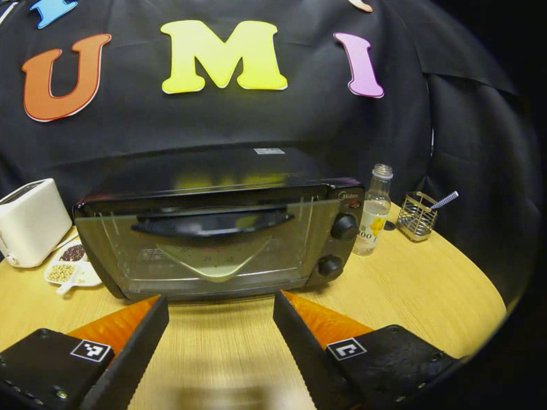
Depth-wise, the spot at pixel (362, 181) or the spot at pixel (232, 296): which comes first?
spot at pixel (232, 296)
What's the distance from my viewpoint to the spot at pixel (228, 86)? Report lengths in m. Digits only.
0.469
the spot at pixel (162, 49) further from lens than the spot at pixel (343, 304)
True or false?
true
How far is the spot at pixel (217, 272) from me, looking through this camera? Report lengths in m. Digits only.
0.244
Report the depth value at the spot at pixel (409, 195). Report lengths in m. Digits only.
0.440
Estimate, in the real 3D scene, the distance from the spot at pixel (343, 304) to the spot at pixel (232, 296). Report lengths in m. Digits only.
0.161
